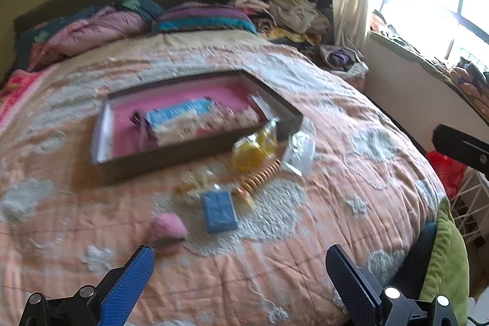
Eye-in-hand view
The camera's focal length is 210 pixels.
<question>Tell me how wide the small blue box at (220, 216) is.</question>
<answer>3.1 centimeters</answer>
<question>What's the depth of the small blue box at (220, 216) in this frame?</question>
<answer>20.8 centimeters</answer>
